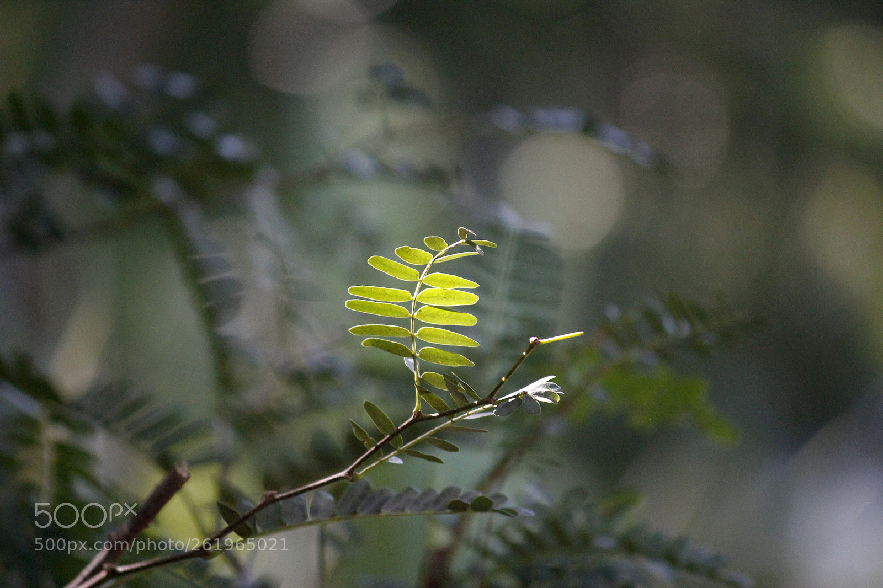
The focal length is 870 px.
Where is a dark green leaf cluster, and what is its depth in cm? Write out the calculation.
Position in the image: (361, 507)
Opposite edges: (221, 514), (531, 512)
Apparent size = sqrt((531 - 221)**2 + (514 - 512)**2) = 310 px
Physical size ~ 9.5 cm
Depth = focal length * physical size / apparent size = 870 * 9.5 / 310 = 26.7 cm
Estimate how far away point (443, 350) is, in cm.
24.5
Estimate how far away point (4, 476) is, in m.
0.396
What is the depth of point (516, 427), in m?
0.394
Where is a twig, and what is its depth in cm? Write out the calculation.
Position in the image: (302, 490)
Opposite edges: (69, 585), (581, 331)
Apparent size = sqrt((581 - 69)**2 + (585 - 331)**2) = 572 px
Physical size ~ 16.1 cm
Depth = focal length * physical size / apparent size = 870 * 16.1 / 572 = 24.5 cm
